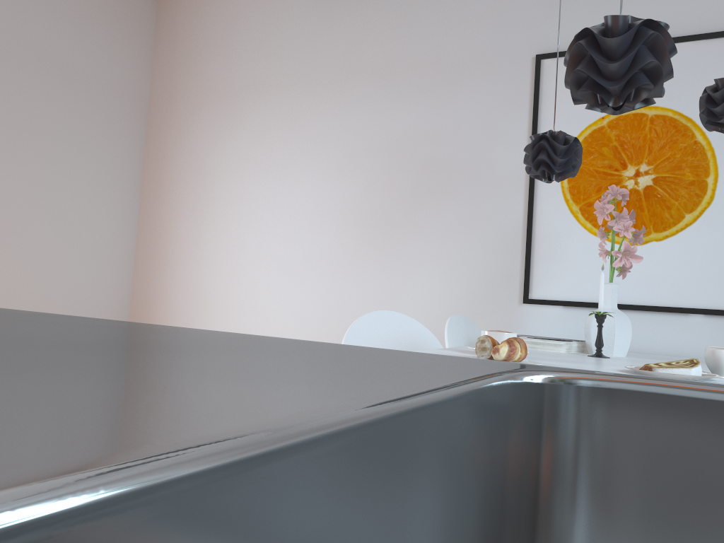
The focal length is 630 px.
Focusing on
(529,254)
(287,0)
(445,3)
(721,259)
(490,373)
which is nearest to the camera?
(490,373)

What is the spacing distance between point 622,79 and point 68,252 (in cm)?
275

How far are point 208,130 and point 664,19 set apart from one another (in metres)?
2.28

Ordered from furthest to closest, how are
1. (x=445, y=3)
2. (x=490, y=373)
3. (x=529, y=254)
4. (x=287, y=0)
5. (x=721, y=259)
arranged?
(x=287, y=0)
(x=445, y=3)
(x=529, y=254)
(x=721, y=259)
(x=490, y=373)

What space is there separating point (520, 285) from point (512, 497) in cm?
250

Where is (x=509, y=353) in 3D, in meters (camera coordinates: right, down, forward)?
(0.38, 0.20, 1.43)

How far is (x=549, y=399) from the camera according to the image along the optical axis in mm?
216

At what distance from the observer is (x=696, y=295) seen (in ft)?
7.53

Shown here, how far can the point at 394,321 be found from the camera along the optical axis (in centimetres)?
194

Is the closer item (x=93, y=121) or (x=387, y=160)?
(x=387, y=160)

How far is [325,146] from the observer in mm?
3128

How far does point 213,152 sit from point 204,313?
2.93 feet

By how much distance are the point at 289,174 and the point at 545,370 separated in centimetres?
306

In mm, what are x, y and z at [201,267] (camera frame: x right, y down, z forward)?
(-781, 17, 3446)

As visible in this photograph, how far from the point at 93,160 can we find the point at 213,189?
26.4 inches

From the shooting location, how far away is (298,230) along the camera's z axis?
316cm

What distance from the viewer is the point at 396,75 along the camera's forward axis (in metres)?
2.97

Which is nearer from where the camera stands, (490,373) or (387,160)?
(490,373)

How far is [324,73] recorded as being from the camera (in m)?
3.17

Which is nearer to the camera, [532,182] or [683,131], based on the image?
[683,131]

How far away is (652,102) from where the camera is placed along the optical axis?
6.10 feet

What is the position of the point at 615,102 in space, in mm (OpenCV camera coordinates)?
(792, -472, 1823)

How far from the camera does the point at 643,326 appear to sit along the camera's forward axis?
2.38m
